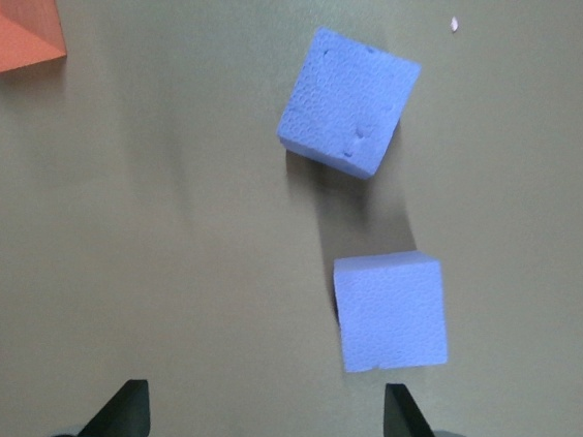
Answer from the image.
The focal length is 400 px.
Report the depth value at the red block at (x=5, y=35). Answer in millimeters. Digits only.
=> 247
I want to know the distance between the gripper fingertips and the outer blue block at (x=389, y=294). Answer in millimeters. Digits only.
=> 95
In the hand cam, gripper up or down to aim squarely at the red block at (x=5, y=35)?
=> up
Give the lateral move that would center the gripper on the red block at (x=5, y=35). Answer in millimeters. Digits only. Positive means left.
=> 168
